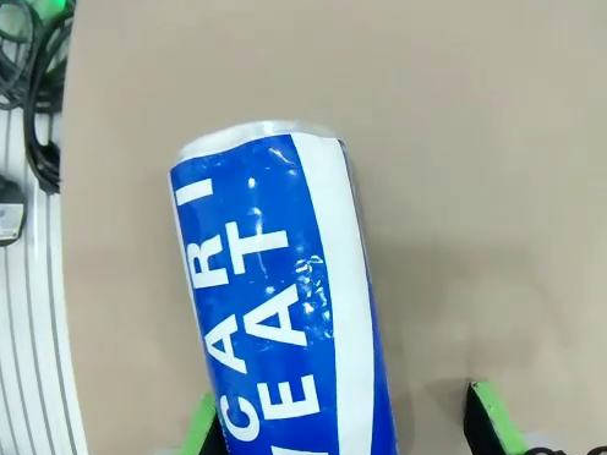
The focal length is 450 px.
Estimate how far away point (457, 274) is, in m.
0.144
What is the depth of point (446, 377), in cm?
14.7
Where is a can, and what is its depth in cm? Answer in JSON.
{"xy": [266, 210], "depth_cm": 9.7}
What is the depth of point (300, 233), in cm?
9.7
